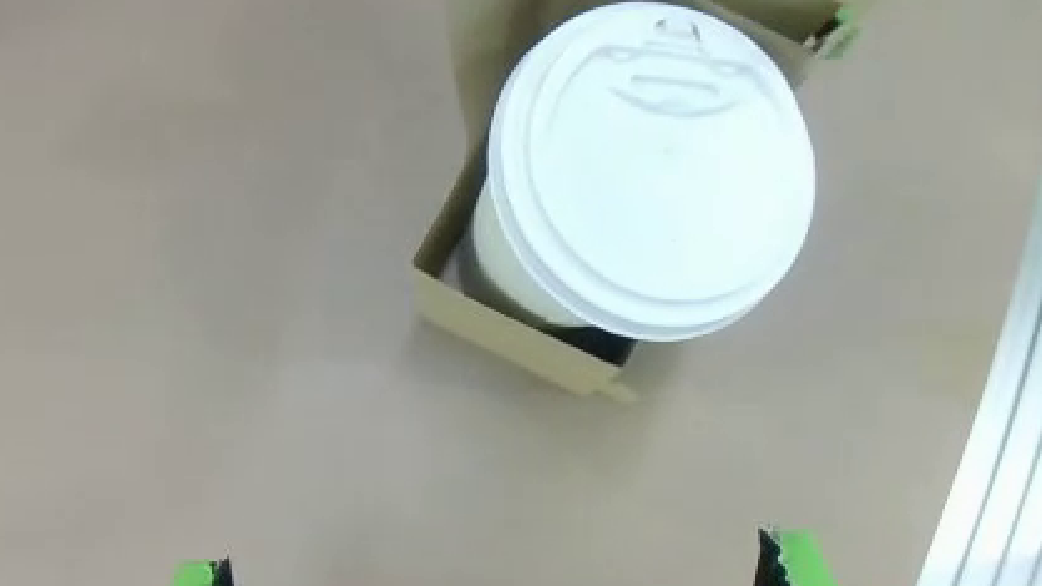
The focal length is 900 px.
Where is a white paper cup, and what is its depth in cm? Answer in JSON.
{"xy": [646, 200], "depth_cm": 22.3}
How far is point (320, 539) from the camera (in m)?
0.375
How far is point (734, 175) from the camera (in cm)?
22.5
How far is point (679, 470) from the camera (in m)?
0.386
